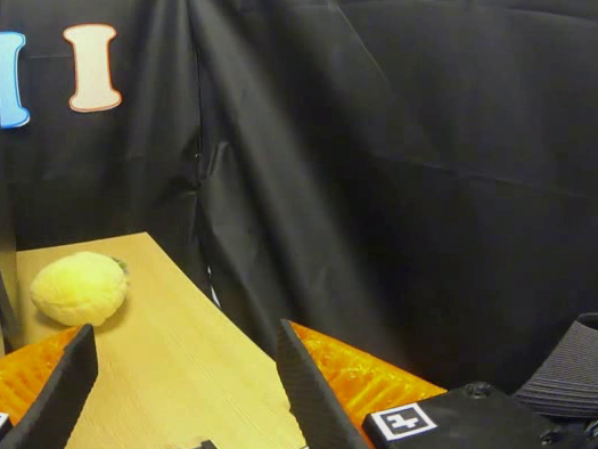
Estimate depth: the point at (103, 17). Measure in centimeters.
79.8 centimeters
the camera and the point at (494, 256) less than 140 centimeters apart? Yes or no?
Yes
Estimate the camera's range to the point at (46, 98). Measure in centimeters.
72.9 centimeters
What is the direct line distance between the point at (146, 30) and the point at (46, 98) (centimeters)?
44.1 centimeters
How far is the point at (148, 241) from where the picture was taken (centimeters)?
91.4 centimeters
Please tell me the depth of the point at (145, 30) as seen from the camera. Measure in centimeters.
93.4 centimeters
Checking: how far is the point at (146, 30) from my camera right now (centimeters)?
93.5 centimeters
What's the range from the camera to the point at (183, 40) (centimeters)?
96.7 centimeters
